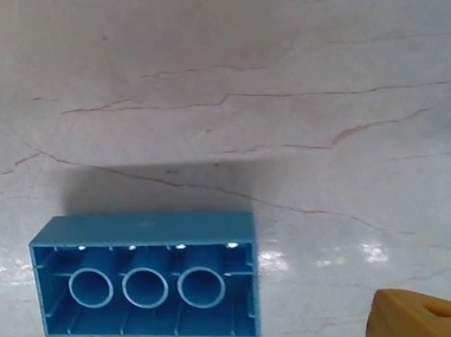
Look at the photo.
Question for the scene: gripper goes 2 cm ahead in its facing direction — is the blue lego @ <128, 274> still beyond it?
Yep
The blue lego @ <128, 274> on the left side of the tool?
Yep
